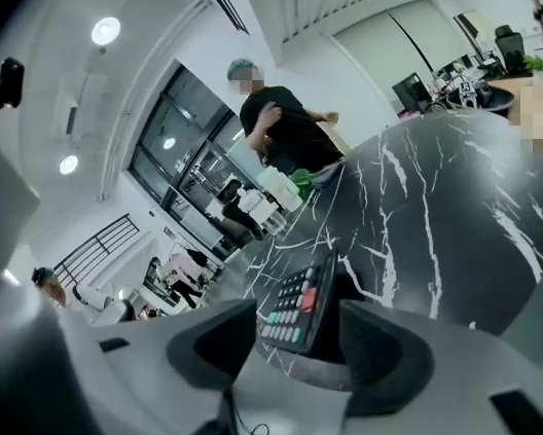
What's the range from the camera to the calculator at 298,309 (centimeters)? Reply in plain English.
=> I'd estimate 17.5 cm.
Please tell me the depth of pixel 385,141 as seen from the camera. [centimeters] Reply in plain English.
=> Around 42.7 cm.
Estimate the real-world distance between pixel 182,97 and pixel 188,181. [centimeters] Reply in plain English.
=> approx 201.8 cm
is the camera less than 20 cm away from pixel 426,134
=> Nope.
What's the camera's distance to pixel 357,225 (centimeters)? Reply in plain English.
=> The camera is 25.4 cm from pixel 357,225.
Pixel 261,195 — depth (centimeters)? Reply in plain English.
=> I'd estimate 55.3 cm.
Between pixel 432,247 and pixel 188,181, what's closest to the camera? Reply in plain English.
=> I'd say pixel 432,247.
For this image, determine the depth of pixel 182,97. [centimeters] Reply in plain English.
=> It's roughly 291.8 cm from the lens.
